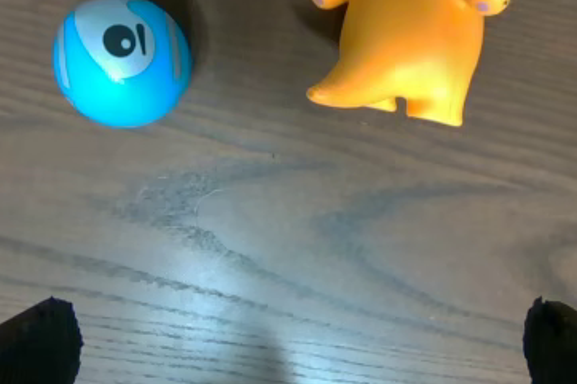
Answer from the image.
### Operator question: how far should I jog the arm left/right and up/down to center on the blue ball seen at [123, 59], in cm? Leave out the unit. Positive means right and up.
(-7, +1)

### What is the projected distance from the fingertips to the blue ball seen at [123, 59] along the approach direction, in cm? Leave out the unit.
13

